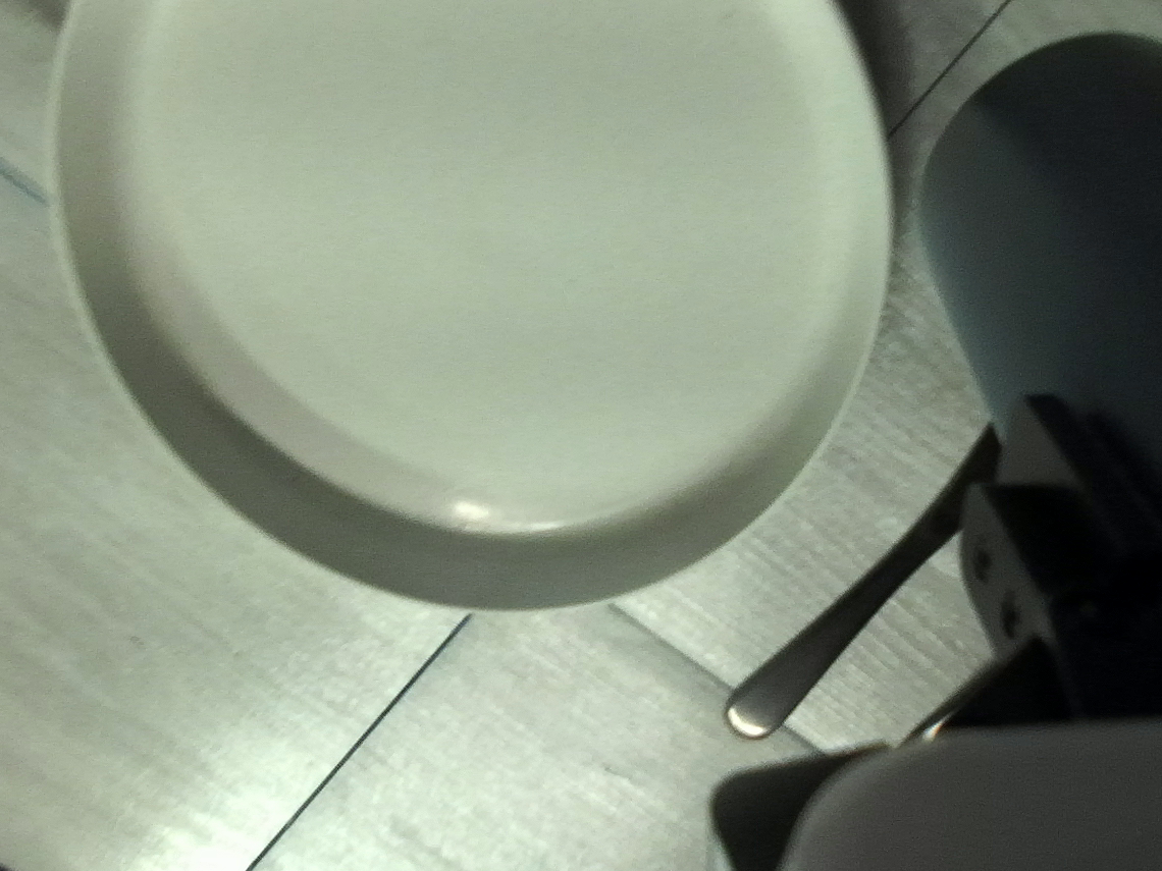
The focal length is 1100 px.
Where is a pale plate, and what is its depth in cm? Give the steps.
Pixel: (471, 171)
Edge pixels: (73, 270), (886, 270)
Apparent size = 886 - 73 = 813 px
Real size ≈ 24.8 cm
Depth = focal length × real size / apparent size = 1100 × 24.8 / 813 = 33.6 cm
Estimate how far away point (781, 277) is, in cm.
33.7
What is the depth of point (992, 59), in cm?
30.5
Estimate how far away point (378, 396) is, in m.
0.372
